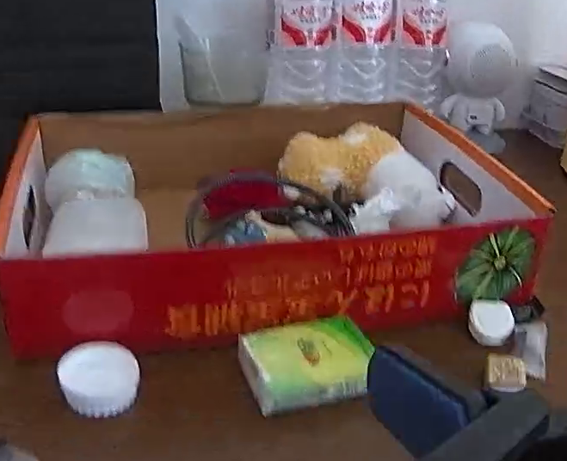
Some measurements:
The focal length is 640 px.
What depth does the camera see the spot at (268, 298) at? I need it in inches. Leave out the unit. 13.8
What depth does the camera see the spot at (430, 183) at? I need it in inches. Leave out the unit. 19.0
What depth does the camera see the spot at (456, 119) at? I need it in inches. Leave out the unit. 27.0
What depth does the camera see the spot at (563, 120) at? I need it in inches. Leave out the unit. 26.9
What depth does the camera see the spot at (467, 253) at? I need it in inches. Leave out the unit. 14.6
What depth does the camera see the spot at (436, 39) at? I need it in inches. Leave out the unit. 24.6
